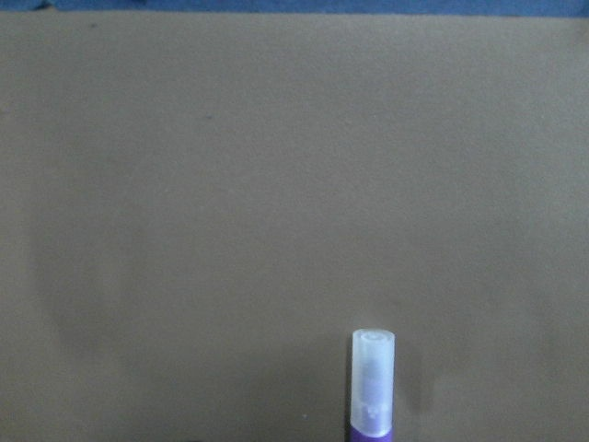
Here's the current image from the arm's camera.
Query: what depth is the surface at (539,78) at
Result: 6.2 in
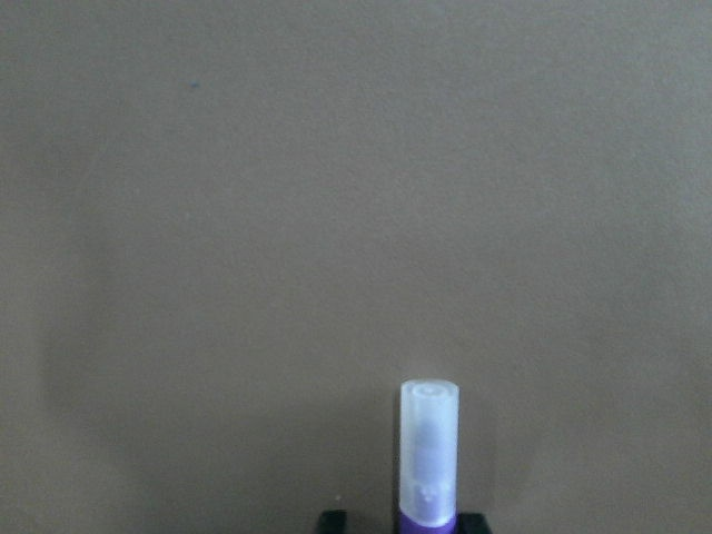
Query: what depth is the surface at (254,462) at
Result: 5.8 in
